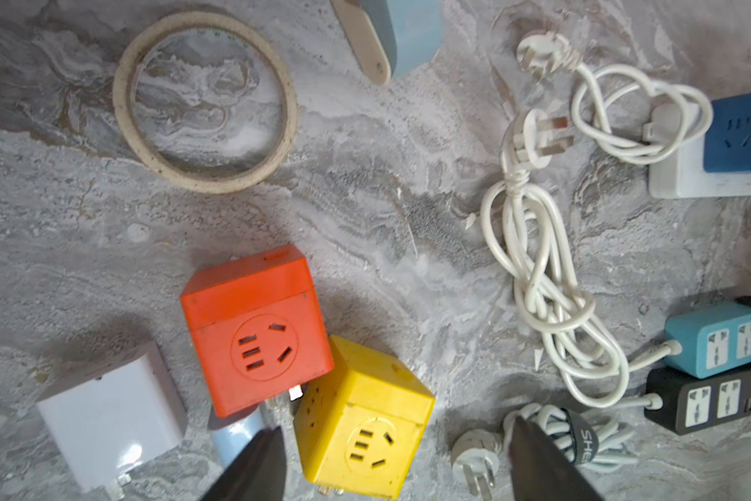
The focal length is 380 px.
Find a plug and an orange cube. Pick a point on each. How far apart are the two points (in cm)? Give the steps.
Plug: at (476, 463), depth ≈ 27.3 cm
Orange cube: at (251, 308), depth ≈ 17.9 cm
Offset across the image ≈ 17.6 cm
Depth offset = 27.3 − 17.9 = 9.4 cm
Distance = √(offset across the image² + depth offset²) = √(17.6² + 9.4²) = 20.0 cm
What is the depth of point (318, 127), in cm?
24.2
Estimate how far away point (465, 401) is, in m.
0.299
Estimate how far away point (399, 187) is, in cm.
26.6
